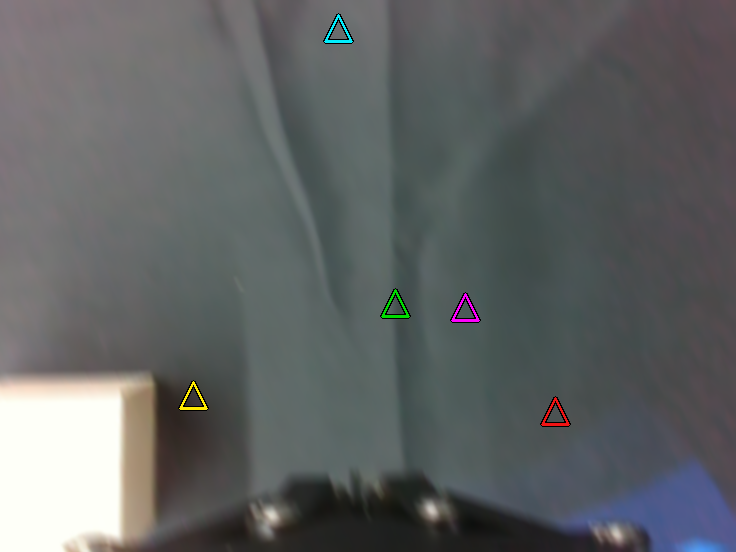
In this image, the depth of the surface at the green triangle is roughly 14 inches.
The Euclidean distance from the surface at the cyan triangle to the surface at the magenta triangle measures 5 inches.
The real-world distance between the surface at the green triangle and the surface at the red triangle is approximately 3 inches.
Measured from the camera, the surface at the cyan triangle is 14 inches away.
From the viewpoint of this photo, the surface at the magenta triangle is 14 inches away.
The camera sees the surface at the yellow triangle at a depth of 14 inches.
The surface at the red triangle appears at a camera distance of 14 inches.
